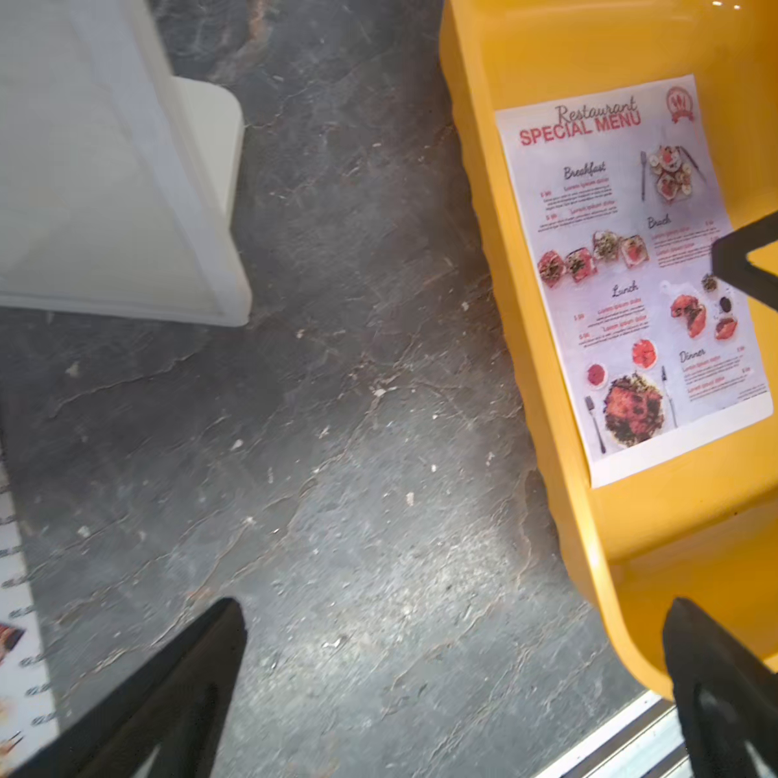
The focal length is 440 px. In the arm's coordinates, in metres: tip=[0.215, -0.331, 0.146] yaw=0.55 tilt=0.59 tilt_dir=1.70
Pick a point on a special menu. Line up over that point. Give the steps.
Special menu: at (609, 160)
Where the gripper would land: (379, 499)
Gap right in the image ≈ 0.133 m
Gap up in the image ≈ 0.183 m
Image right, in the arm's axes = (cos(yaw), sin(yaw)) = (cos(0.55), sin(0.55)) = (0.853, 0.523)
Image up, in the arm's axes = (-sin(yaw), cos(yaw)) = (-0.523, 0.853)
Move = gap right * image right + gap up * image up = 0.133 * (0.853, 0.523) + 0.183 * (-0.523, 0.853) = (0.018, 0.226) m
Target = tip + move = (0.215, -0.331) + (0.018, 0.226) = (0.233, -0.105) m
Length of the move = sqrt(0.018^2 + 0.226^2) = 0.227 m
Lined up already (within 0.02 m)? 0.227 >= 0.02, so no
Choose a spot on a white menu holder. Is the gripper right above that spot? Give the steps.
White menu holder: at (30, 166)
Where the gripper would land: (379, 499)
Gap right in the image ≈ -0.104 m
Gap up in the image ≈ 0.105 m
Image right, in the arm's axes = (cos(yaw), sin(yaw)) = (cos(0.55), sin(0.55)) = (0.853, 0.523)
Image up, in the arm's axes = (-sin(yaw), cos(yaw)) = (-0.523, 0.853)
Move = gap right * image right + gap up * image up = -0.104 * (0.853, 0.523) + 0.105 * (-0.523, 0.853) = (-0.144, 0.035) m
Target = tip + move = (0.215, -0.331) + (-0.144, 0.035) = (0.071, -0.296) m
Length of the move = sqrt((-0.144)^2 + 0.035^2) = 0.148 m
Lined up (within 0.02 m)? 0.148 >= 0.02, so no
